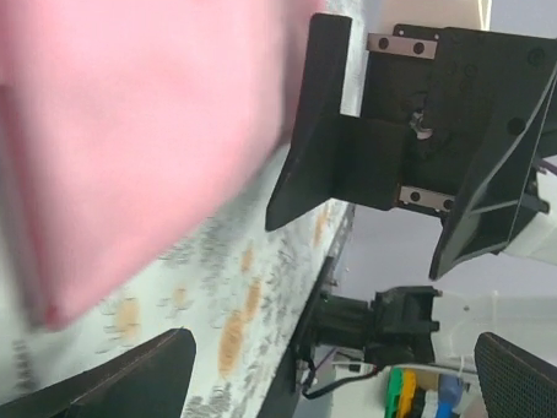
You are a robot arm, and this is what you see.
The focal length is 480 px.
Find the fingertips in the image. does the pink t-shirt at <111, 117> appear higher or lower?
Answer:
higher
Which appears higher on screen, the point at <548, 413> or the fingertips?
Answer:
the fingertips
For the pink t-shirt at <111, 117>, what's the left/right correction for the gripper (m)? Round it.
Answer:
left by 0.05
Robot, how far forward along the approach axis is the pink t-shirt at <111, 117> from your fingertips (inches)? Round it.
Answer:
1
